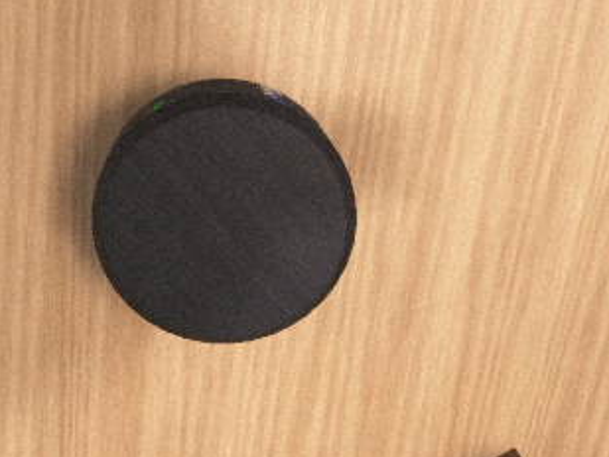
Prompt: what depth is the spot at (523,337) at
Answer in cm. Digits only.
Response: 32.6

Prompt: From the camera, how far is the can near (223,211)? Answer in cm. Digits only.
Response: 25.8

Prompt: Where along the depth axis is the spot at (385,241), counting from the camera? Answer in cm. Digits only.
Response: 30.6

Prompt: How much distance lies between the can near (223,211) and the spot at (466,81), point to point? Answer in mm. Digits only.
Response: 98

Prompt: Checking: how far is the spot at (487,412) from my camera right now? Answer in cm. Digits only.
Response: 33.5

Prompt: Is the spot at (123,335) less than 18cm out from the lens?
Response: No.

